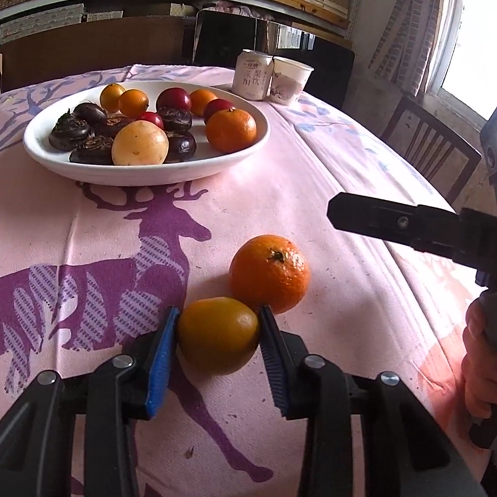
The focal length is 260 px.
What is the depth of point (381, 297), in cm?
15.9
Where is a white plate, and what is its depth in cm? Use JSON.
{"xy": [207, 162], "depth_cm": 16.7}
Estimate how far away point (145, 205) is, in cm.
18.4
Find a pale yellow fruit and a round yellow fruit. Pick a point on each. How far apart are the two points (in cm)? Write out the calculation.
Pale yellow fruit: pixel (140, 143), depth ≈ 15.9 cm
Round yellow fruit: pixel (217, 330), depth ≈ 9.9 cm
Offset across the image ≈ 11.6 cm
Depth offset = 15.9 - 9.9 = 6.0 cm
Distance = √(offset across the image² + depth offset²) = √(11.6² + 6.0²) = 13.1 cm
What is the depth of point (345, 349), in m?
0.131
